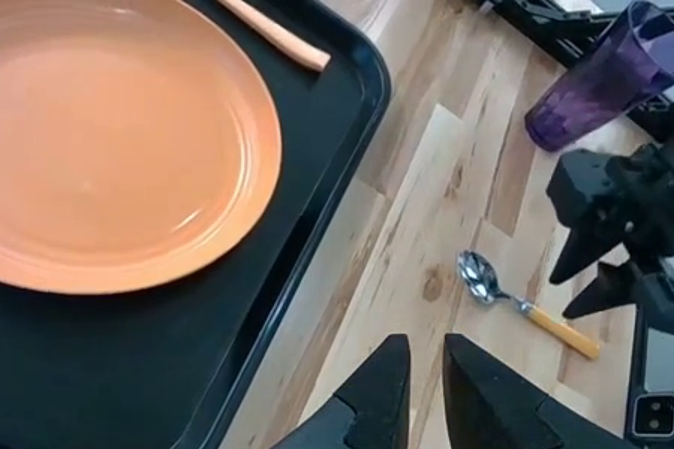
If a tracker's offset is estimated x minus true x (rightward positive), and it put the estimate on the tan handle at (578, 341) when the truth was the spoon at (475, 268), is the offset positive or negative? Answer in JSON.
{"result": "positive"}
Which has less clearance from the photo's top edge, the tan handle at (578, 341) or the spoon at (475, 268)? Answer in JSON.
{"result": "the spoon"}
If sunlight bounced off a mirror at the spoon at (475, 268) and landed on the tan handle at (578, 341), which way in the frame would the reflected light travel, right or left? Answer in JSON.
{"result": "right"}
